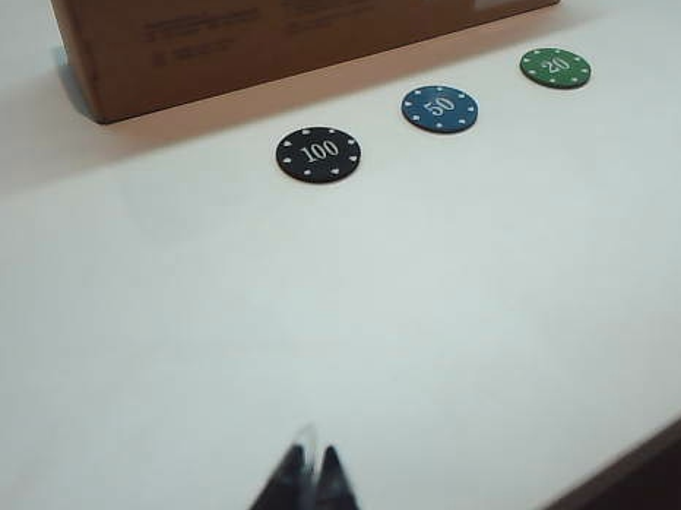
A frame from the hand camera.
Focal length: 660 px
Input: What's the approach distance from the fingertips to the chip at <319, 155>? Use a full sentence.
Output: The forward distance from the fingertips along the gripper's axis to the chip at <319, 155> is 21.0 cm.
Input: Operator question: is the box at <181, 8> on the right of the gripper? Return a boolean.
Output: False
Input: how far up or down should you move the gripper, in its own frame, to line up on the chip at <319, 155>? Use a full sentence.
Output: The up/down move of the end effector in its own frame that lines it up with the chip at <319, 155> is 4.6 cm down.
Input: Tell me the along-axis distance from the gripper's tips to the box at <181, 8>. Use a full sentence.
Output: The box at <181, 8> lies ahead of the gripper tips, along the gripper axis, by 23.9 cm.
